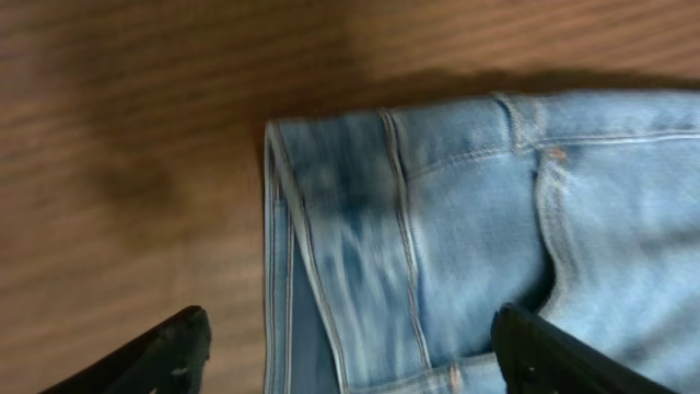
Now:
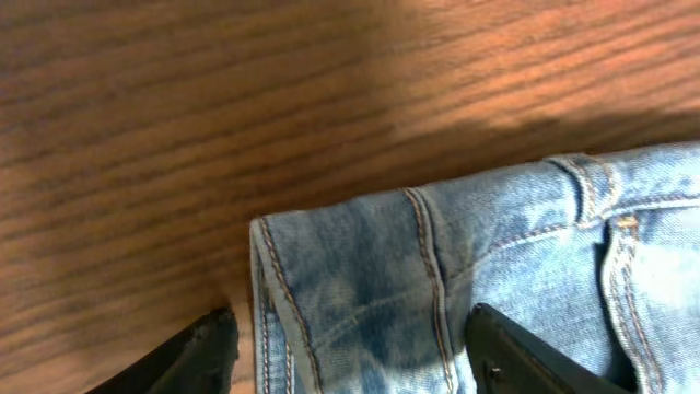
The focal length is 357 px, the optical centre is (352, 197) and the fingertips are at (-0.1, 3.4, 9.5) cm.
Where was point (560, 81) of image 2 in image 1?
[509, 42]
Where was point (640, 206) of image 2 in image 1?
[568, 142]
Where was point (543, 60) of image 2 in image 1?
[494, 25]
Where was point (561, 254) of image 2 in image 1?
[502, 173]
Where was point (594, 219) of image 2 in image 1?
[527, 148]
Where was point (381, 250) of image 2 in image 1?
[359, 154]
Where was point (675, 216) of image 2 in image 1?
[597, 152]
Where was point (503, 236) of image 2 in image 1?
[454, 153]
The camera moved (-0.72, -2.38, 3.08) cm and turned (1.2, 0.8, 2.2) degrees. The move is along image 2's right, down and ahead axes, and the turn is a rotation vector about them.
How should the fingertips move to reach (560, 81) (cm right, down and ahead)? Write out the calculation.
Same point in image 1: (509, 42)
Lens distortion: small
Without the rotation = (509, 42) rotated by (-1.2, -0.8, -2.2) degrees = (496, 46)
Disparity in x = 496 - 560 = -64 px
Pixels from centre = 496 - 352 = 144 px
Depth = (focal length × move right - pixels from centre × move ahead) / disparity = (357 × (-0.72) - 144 × 3.08) / (-64) = (-257.04 - 443.52) / (-64) = -700.56 / (-64) = 10.9 cm
Right of the camera = (x - centre x) × depth / focal length = (560 - 352) × 10.9 / 357 = 6.4 cm
Down from the camera = (y - centre y) × depth / focal length = (81 - 197) × 10.9 / 357 = -3.5 cm
Offset = (right, down, depth) - fingertips = (6.4, -3.5, 10.9) - (-0.1, 3.4, 9.5) = (6.5, -6.9, 1.4) cm
Would closing now pinch that exact spot? no
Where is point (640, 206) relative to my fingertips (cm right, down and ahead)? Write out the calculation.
Same point in image 1: (568, 142)
Lens distortion: small
Without the rotation = (568, 142) rotated by (-1.2, -0.8, -2.2) degrees = (558, 142)
Disparity in x = 558 - 640 = -82 px
Pixels from centre = 558 - 352 = 206 px
Depth = (focal length × move right - pixels from centre × move ahead) / disparity = (357 × (-0.72) - 206 × 3.08) / (-82) = (-257.04 - 634.48) / (-82) = -891.52 / (-82) = 10.9 cm
Right of the camera = (x - centre x) × depth / focal length = (640 - 352) × 10.9 / 357 = 8.8 cm
Down from the camera = (y - centre y) × depth / focal length = (206 - 197) × 10.9 / 357 = 0.3 cm
Offset = (right, down, depth) - fingertips = (8.8, 0.3, 10.9) - (-0.1, 3.4, 9.5) = (8.9, -3.1, 1.4) cm
Would closing now pinch that exact spot? no
